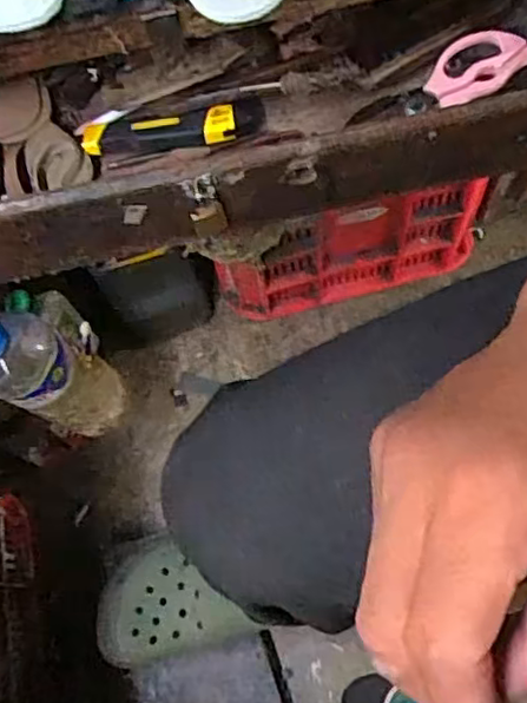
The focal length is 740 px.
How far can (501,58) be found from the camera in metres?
0.572

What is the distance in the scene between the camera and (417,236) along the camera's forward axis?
91.1cm

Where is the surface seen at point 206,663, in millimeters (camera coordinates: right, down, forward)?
(-58, 329, 829)

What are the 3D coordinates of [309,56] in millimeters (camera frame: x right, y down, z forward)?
(38, -246, 592)

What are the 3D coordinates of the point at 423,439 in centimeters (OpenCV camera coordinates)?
(4.8, 2.6, 22.0)

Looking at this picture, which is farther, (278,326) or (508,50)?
(278,326)

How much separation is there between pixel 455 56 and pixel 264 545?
430mm

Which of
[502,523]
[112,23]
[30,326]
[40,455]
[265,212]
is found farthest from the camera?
[40,455]

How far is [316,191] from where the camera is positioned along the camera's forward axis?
558mm

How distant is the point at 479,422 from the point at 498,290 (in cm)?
23.7

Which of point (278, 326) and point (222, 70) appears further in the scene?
point (278, 326)

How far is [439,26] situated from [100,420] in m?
0.511

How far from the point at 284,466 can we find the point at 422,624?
0.200 metres

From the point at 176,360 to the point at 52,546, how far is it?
26.3cm

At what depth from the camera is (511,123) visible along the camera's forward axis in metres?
0.525

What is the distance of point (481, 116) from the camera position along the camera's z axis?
513 millimetres

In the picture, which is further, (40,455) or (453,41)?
(40,455)

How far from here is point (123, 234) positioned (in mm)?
554

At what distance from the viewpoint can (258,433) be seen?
418 mm

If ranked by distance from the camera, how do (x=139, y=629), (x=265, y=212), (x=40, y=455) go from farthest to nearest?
(x=40, y=455) > (x=139, y=629) > (x=265, y=212)

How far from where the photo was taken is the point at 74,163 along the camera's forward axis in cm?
57.7

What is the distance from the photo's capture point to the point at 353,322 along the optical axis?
1017mm
